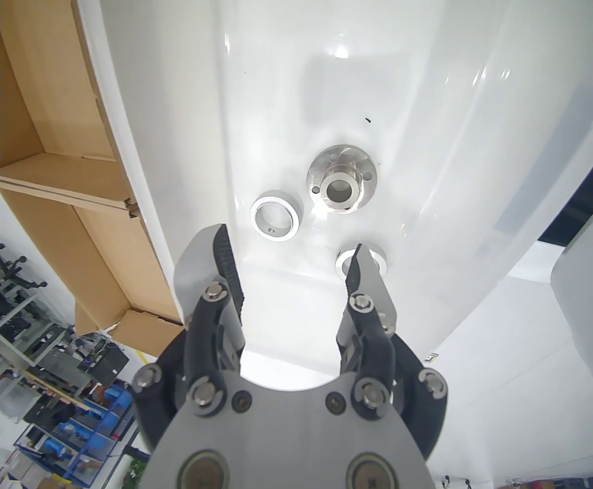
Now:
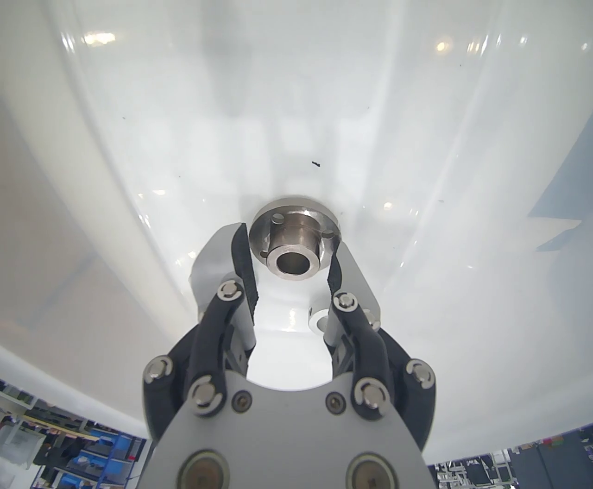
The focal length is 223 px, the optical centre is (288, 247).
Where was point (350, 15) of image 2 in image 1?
[405, 22]
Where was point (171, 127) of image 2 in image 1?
[274, 81]
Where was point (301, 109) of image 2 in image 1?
[365, 77]
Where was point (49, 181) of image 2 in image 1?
[169, 112]
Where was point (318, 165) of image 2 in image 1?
[369, 121]
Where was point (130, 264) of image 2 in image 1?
[203, 193]
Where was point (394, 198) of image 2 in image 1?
[420, 153]
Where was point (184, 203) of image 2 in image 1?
[264, 141]
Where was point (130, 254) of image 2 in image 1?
[207, 183]
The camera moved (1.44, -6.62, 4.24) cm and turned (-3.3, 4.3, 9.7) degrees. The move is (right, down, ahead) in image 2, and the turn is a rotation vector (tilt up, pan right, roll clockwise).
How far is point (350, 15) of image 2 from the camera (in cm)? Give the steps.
Same point in image 1: (405, 22)
Lens distortion: too large to triangulate
Estimated depth ≈ 7.3 cm
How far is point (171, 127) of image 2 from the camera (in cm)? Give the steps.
Same point in image 1: (274, 81)
Lens distortion: too large to triangulate
Estimated depth ≈ 10.4 cm
